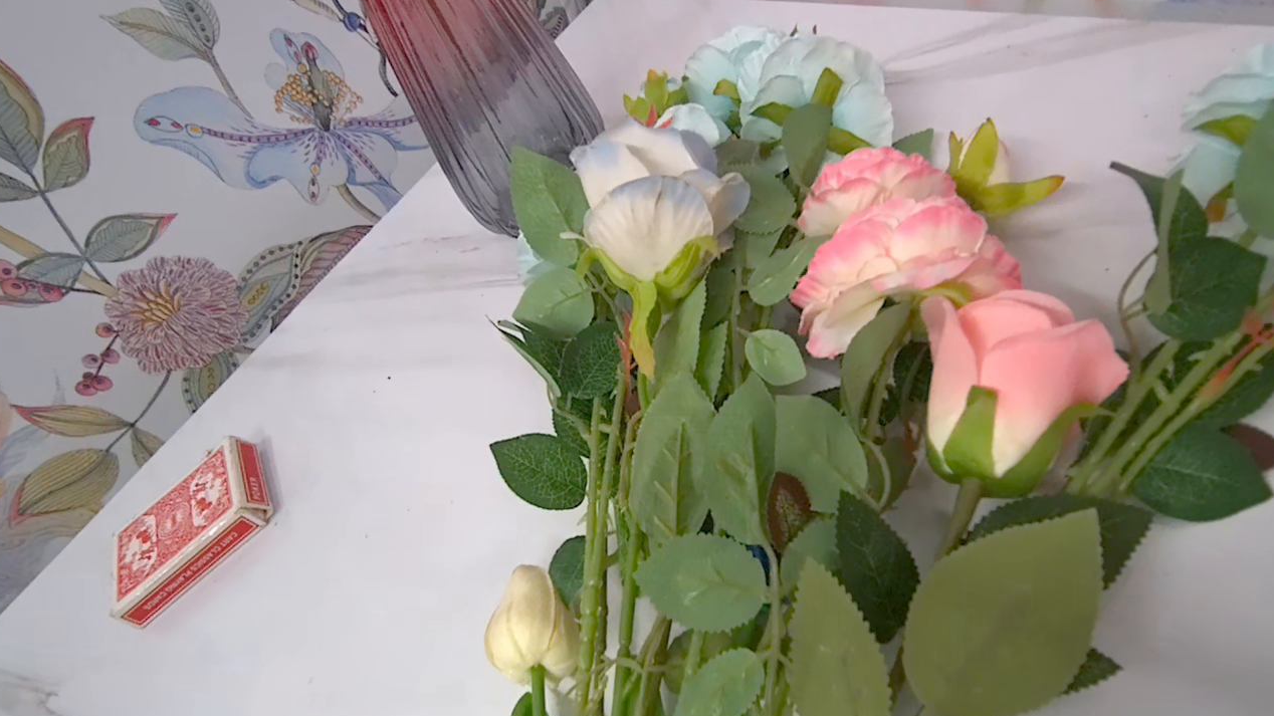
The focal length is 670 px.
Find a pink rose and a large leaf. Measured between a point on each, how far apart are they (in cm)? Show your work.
Pink rose: pixel (913, 245), depth ≈ 22.0 cm
Large leaf: pixel (1007, 602), depth ≈ 19.5 cm
Offset in the image plane ≈ 10.5 cm
Depth offset = 22.0 - 19.5 = 2.5 cm
Distance = √(offset in the image plane² + depth offset²) = √(10.5² + 2.5²) = 10.8 cm
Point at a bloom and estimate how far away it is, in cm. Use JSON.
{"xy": [177, 312], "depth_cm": 52.0}
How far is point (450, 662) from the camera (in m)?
0.30
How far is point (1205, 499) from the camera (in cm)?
21.2
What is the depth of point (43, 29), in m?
0.41
